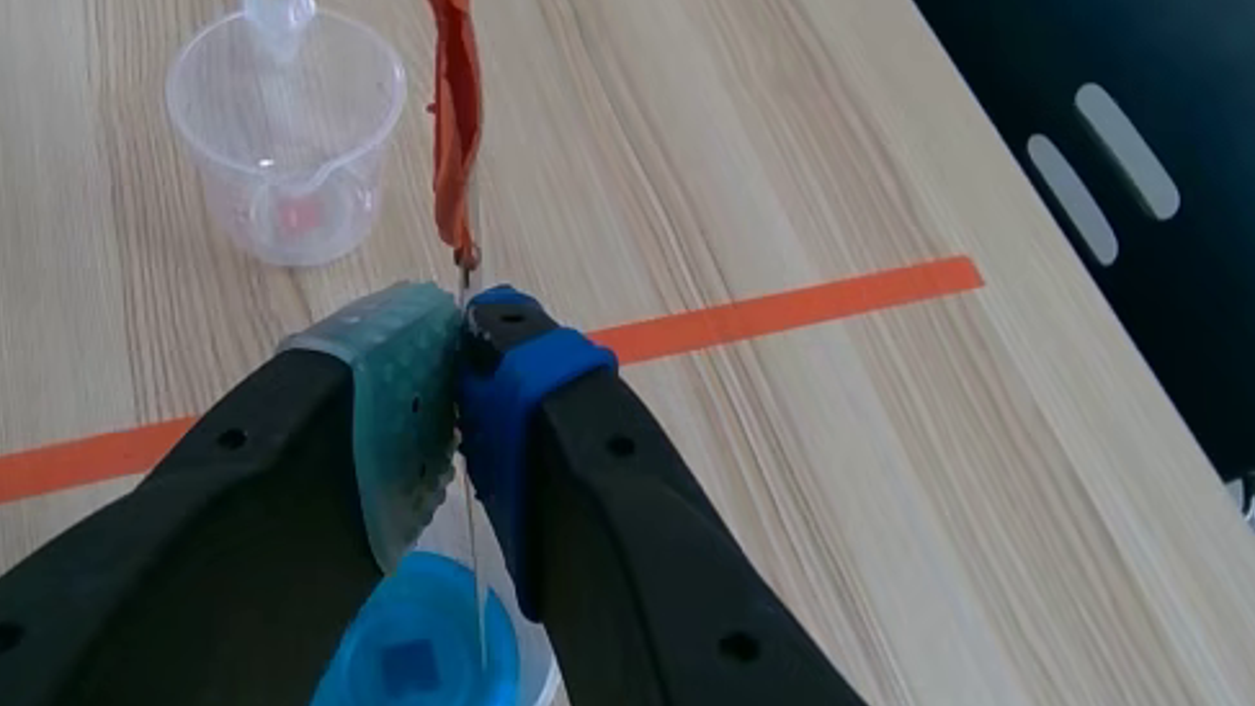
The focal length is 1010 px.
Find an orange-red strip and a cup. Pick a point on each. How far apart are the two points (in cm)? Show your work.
Orange-red strip: at (6, 477), depth ≈ 40.6 cm
Cup: at (287, 91), depth ≈ 47.1 cm
Gap across the image ≈ 19.6 cm
Depth gap = 47.1 − 40.6 = 6.5 cm
Straight-line distance = √(gap across the image² + depth gap²) = √(19.6² + 6.5²) = 20.6 cm
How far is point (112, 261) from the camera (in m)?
0.47
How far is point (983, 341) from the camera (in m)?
0.50
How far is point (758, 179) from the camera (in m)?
0.54
